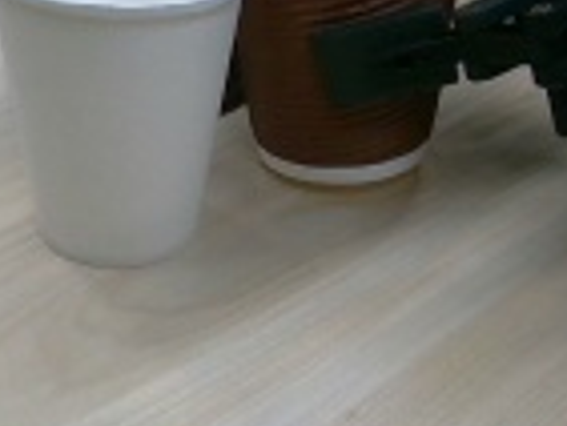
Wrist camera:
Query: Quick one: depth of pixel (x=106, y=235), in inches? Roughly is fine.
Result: Its depth is about 10 inches.
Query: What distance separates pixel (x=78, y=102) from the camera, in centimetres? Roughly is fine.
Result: It's about 23 centimetres away.
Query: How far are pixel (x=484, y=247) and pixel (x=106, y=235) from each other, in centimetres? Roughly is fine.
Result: They're about 12 centimetres apart.
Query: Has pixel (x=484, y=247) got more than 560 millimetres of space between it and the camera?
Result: Nope.
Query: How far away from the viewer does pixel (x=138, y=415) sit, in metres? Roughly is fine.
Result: Around 0.22 metres.
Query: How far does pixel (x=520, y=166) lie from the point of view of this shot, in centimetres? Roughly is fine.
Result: I'd say 33 centimetres.
